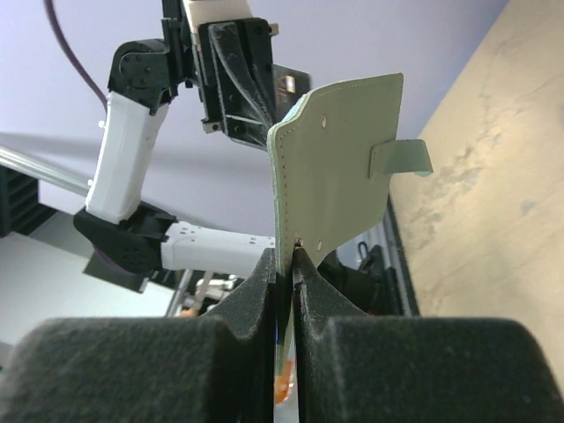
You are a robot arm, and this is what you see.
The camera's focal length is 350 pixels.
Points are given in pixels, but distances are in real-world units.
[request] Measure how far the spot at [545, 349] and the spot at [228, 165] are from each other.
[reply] 64.7 cm
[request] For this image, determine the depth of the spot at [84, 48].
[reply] 66.2 cm
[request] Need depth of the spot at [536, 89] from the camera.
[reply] 38.5 cm
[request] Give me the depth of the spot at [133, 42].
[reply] 35.9 cm
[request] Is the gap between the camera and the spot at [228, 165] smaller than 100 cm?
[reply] yes
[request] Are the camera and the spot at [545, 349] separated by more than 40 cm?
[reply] no
